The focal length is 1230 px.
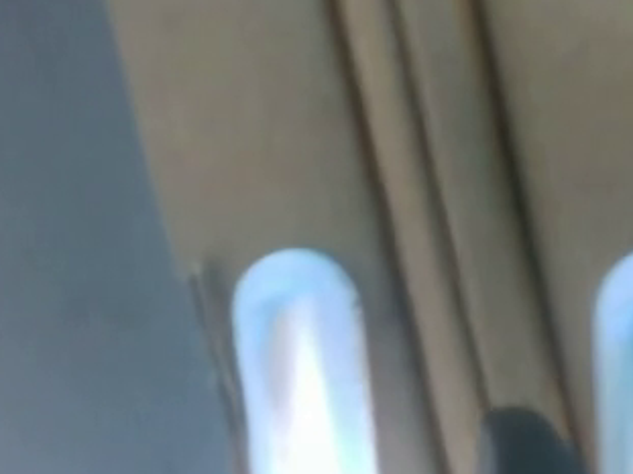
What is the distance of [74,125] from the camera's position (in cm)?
14.9

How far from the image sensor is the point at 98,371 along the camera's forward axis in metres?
0.155

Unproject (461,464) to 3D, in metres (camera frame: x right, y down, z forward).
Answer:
(0.016, 0.025, 0.135)

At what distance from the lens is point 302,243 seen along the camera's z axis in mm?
137

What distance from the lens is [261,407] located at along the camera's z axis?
0.457 ft

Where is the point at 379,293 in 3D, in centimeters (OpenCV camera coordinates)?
(0.7, 0.6, 13.4)

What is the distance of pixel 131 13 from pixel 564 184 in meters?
0.053

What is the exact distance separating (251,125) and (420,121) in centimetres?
2.0

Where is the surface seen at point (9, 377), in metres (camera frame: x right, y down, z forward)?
(-0.041, 0.019, 0.162)

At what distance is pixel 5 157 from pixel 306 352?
4.9 cm

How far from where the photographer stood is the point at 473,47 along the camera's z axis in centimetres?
12.6

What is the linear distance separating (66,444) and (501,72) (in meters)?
0.076

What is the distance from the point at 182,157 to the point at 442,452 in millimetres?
44

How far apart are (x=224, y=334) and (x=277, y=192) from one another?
0.019 metres

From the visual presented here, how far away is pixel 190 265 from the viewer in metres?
0.144

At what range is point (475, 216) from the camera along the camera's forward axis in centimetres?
12.9

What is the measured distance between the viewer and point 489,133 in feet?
0.417

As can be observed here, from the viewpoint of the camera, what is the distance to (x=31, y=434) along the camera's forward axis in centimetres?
16.2
